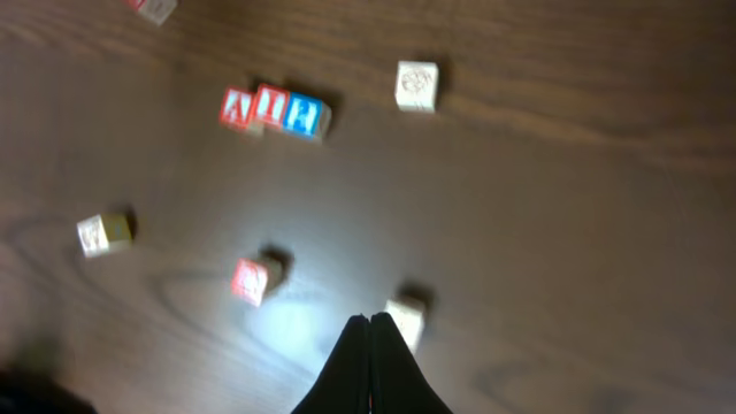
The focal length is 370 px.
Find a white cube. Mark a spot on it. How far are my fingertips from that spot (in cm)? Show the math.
Where the fingertips would meet: pixel (363, 342), depth ~ 9.5 cm
White cube: pixel (418, 76), depth ~ 29.5 cm
Forward = object depth - fingertip depth = 29.5 - 9.5 = 20.0 cm
Right of the fingertips ~ 4.2 cm
Down from the fingertips ~ -13.7 cm
Straight-line distance = sqrt(forward**2 + right**2 + down**2) = sqrt(20.0**2 + 4.2**2 + (-13.7)**2) = 24.6 cm
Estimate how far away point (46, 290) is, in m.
0.414
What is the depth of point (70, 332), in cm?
40.8
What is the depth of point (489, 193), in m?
0.314
